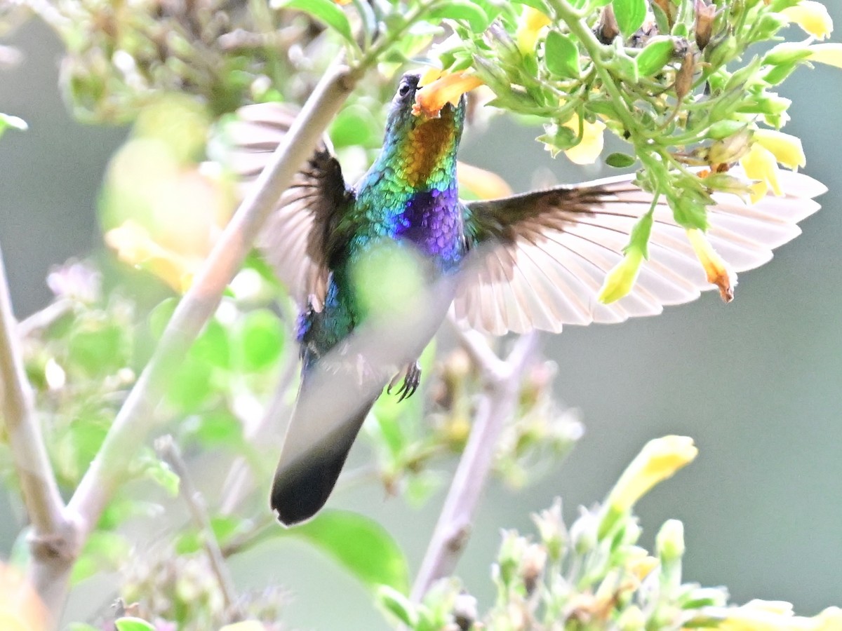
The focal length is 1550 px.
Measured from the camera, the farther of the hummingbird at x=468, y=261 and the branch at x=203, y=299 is the hummingbird.
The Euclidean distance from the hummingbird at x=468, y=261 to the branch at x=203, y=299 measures 3 inches.
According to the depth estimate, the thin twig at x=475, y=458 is 11 inches from the camera.
